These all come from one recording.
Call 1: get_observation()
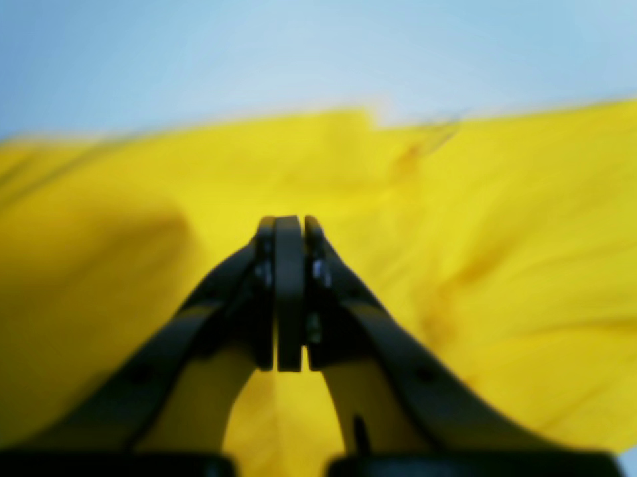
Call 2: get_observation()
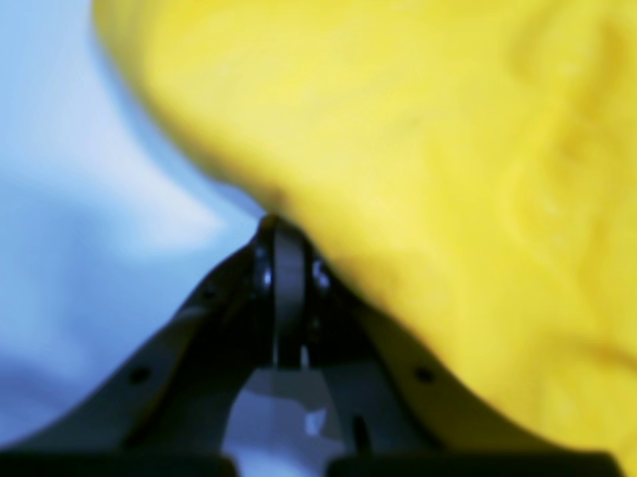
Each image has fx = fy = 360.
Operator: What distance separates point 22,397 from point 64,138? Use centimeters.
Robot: Around 11.3 cm.
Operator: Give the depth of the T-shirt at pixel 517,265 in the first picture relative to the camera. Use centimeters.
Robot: 22.7 cm from the camera.
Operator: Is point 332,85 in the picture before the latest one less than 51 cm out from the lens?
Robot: Yep
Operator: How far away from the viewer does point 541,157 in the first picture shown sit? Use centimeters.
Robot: Estimated at 24.4 cm.
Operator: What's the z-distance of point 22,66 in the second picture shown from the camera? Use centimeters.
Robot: Around 12.5 cm.
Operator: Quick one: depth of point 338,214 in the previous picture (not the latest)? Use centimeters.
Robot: Approximately 20.5 cm.
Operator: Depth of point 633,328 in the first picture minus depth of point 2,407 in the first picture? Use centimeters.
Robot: Just about 9.1 cm.
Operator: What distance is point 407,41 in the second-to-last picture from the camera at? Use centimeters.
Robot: About 23.3 cm.
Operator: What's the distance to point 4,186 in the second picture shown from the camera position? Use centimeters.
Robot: Maybe 13.3 cm.
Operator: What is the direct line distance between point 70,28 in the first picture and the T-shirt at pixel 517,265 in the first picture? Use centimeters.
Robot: Around 28.3 cm.
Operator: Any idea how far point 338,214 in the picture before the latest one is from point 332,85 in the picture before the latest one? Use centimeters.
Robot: ~7.7 cm
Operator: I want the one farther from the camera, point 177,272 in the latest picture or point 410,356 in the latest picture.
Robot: That would be point 177,272 in the latest picture.
